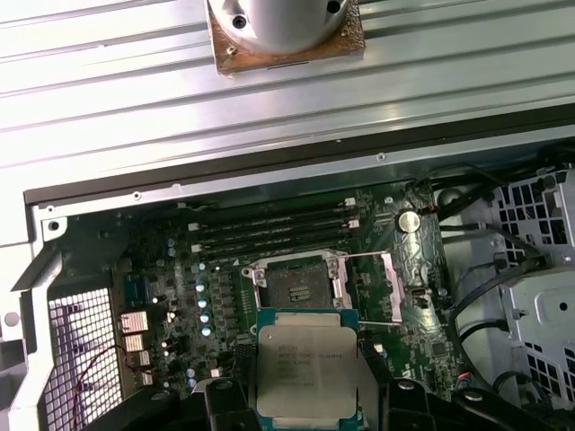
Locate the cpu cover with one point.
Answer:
[391,287]

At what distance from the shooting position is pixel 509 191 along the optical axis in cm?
32.6

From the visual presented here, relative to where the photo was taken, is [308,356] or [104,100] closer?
[308,356]

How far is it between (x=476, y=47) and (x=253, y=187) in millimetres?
316

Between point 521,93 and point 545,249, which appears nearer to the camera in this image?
point 545,249

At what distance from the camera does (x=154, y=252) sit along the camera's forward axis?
1.131 feet

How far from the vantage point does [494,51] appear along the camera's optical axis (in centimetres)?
36.7

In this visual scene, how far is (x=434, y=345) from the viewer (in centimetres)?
33.4

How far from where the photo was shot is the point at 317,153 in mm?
197

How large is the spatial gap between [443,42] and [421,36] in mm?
23

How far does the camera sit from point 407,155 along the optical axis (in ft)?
0.646

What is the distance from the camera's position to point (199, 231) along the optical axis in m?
0.335

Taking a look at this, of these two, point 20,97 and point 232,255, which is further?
point 20,97

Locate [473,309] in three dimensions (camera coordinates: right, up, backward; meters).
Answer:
(0.185, -0.089, -0.349)

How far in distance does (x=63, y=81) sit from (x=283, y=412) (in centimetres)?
39.7

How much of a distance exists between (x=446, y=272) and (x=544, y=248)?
0.081 metres

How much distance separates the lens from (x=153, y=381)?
12.82 inches

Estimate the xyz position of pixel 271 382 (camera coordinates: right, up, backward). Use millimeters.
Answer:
(-6, -71, -155)
